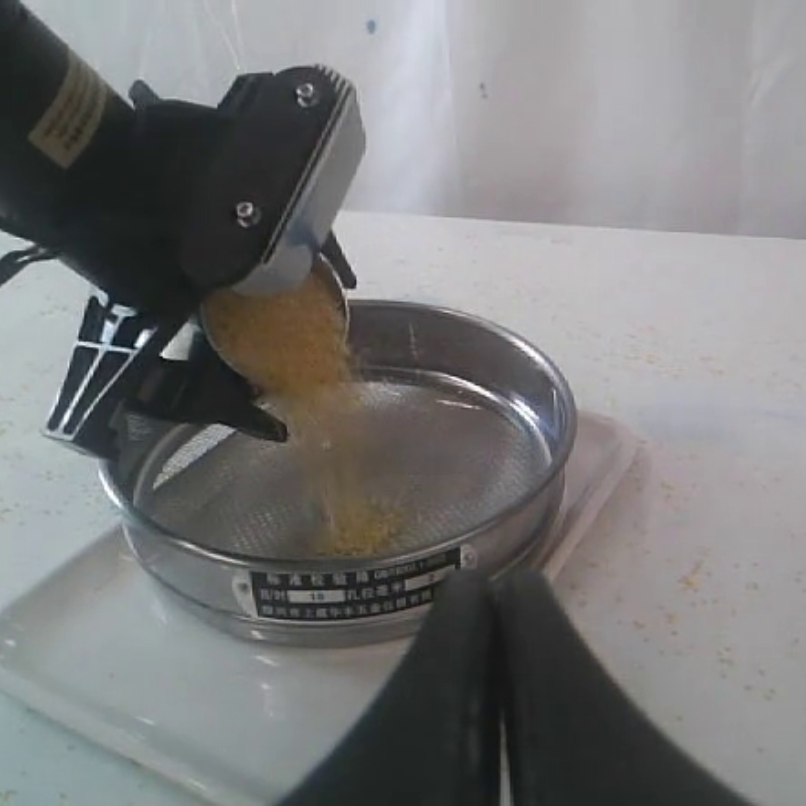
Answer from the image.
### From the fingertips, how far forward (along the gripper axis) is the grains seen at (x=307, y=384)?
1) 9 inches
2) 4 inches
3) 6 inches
1

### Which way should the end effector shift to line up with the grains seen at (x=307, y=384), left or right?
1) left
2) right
1

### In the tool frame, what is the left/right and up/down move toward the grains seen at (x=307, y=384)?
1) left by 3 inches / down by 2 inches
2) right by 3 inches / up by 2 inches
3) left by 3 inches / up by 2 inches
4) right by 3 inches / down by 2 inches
1

